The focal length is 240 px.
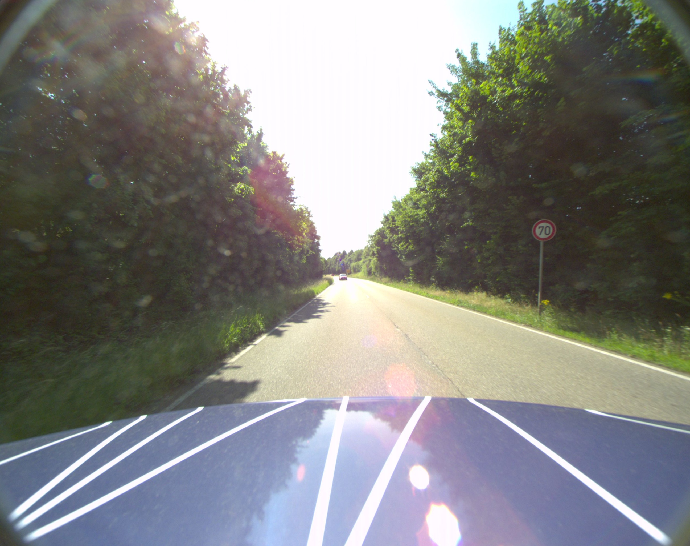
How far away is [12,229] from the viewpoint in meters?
4.35

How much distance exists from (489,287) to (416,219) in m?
7.68

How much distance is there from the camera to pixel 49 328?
17.3 feet

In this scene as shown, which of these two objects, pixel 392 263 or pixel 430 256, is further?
pixel 392 263

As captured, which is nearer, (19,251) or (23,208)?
(23,208)

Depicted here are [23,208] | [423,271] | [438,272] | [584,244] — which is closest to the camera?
[23,208]

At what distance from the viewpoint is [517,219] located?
8.10 meters

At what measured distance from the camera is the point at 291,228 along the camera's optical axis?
18.2 meters

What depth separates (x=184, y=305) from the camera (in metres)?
7.80

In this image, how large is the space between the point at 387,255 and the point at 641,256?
2871cm

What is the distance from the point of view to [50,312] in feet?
15.9

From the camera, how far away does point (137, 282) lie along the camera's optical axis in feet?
25.2

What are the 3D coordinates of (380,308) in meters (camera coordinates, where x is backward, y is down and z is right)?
(-11.07, 1.51, 1.57)

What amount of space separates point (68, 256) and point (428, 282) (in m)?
21.6

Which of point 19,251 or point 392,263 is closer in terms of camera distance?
point 19,251

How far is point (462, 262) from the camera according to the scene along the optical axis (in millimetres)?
15148

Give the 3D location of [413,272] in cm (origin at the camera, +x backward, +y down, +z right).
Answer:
(-2697, -33, 746)

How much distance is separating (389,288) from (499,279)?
1324 cm

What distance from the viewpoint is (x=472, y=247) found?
12.2 metres

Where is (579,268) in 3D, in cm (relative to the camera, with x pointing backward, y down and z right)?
(-810, -24, 778)

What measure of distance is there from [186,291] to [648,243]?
12.2m

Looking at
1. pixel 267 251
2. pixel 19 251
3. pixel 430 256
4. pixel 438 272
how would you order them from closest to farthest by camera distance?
1. pixel 19 251
2. pixel 267 251
3. pixel 438 272
4. pixel 430 256

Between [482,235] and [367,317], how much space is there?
8.89 metres
